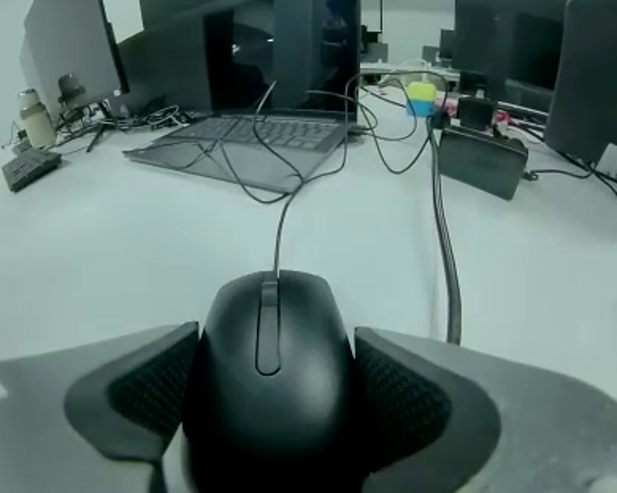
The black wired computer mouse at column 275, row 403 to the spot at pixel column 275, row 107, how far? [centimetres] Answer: Approx. 42.5cm
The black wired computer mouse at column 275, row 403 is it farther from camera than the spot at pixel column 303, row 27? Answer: No
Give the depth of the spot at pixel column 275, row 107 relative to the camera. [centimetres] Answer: Approx. 37.7cm
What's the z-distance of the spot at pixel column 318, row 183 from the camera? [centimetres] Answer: Approx. 22.5cm
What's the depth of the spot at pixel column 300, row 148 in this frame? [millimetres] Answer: Approx. 266mm
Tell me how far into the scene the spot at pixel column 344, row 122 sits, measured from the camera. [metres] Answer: Approx. 0.336m
